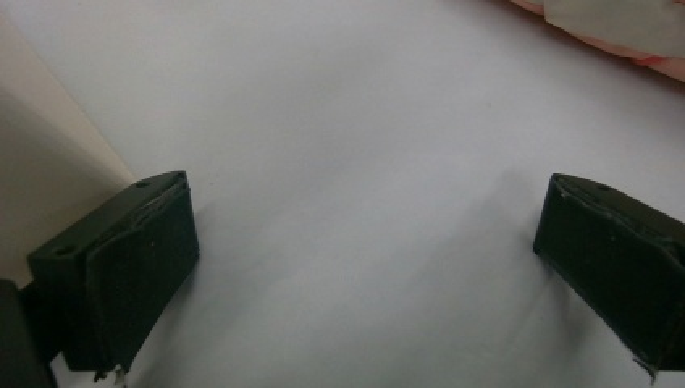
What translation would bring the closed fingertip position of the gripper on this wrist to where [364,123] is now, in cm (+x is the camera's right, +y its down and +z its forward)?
(-0.3, -3.0, 0.1)

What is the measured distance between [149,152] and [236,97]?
32 millimetres

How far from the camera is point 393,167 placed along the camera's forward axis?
10.8cm

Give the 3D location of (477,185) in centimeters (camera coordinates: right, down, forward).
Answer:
(4.1, -0.3, 10.6)

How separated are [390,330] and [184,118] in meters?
0.090

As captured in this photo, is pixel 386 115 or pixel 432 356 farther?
pixel 386 115

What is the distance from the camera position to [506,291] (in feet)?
0.308

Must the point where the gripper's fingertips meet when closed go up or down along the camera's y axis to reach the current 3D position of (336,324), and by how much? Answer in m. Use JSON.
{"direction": "down", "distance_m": 0.026}

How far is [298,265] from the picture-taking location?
0.095 metres

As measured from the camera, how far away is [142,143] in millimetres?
109

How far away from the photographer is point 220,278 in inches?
3.68

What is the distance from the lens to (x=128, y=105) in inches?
4.51

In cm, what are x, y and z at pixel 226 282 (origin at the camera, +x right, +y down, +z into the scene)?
(-3.1, 2.3, 9.3)

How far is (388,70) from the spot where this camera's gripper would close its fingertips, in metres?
0.052

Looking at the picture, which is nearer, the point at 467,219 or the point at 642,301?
the point at 642,301

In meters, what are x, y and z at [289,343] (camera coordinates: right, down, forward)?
(-0.013, 0.037, 0.087)

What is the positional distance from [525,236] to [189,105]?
0.112m

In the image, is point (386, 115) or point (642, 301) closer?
point (642, 301)

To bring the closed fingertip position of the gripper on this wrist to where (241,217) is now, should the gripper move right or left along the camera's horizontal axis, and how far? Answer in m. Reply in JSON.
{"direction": "left", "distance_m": 0.039}

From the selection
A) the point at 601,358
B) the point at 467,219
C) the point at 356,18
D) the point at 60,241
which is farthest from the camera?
the point at 356,18

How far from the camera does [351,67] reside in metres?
0.123

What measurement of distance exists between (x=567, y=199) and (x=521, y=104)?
0.054 meters

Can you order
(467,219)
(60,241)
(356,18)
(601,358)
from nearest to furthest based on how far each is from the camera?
(60,241)
(601,358)
(467,219)
(356,18)

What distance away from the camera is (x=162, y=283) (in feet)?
0.233

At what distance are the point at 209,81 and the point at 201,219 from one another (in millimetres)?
50

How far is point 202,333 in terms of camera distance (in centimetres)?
8.8

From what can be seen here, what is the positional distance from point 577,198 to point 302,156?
7.3cm
